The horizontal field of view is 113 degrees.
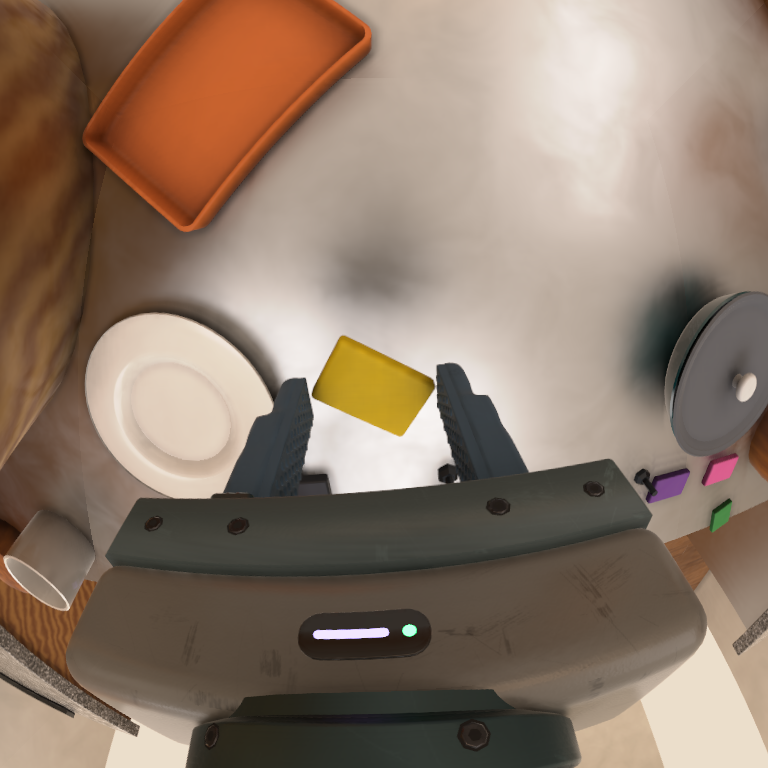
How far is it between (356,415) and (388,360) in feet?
0.092

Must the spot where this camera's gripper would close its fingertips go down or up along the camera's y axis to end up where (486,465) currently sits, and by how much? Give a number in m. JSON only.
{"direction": "down", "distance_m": 0.018}

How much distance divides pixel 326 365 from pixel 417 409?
4.3cm

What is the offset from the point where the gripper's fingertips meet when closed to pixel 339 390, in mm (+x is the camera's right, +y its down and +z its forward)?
(-14, 0, -4)

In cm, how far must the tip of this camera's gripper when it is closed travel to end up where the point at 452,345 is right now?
8.4

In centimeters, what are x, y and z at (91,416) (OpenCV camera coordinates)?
(-21.4, 2.4, 22.9)

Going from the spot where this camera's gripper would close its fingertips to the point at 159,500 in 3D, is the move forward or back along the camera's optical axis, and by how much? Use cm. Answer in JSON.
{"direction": "back", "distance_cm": 8.7}

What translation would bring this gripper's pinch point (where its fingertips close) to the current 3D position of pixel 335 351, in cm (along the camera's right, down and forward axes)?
(-1.5, -1.6, -1.1)

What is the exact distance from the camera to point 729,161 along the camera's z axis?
16.7cm

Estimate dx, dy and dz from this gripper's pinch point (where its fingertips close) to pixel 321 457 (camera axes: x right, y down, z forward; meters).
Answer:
(-0.039, 0.048, 0.100)

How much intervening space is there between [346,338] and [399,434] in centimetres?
4.9

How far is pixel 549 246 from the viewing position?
202 mm

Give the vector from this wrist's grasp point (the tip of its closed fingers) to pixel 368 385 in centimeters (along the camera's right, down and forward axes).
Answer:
(-0.2, -0.2, -0.4)

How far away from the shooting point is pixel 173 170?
0.172 metres

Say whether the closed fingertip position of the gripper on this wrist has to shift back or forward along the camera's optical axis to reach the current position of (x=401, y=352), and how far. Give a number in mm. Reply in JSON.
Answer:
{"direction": "forward", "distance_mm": 67}

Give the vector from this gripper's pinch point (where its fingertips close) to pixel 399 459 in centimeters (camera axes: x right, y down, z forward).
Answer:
(1.5, 4.9, 10.3)

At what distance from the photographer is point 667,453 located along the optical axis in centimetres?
28.0

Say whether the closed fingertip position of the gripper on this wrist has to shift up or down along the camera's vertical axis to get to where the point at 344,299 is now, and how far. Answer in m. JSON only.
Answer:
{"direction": "up", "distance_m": 0.051}

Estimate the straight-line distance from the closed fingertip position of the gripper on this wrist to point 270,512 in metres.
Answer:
0.096

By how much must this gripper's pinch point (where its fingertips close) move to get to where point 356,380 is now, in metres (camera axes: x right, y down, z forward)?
(-0.007, -0.004, -0.006)
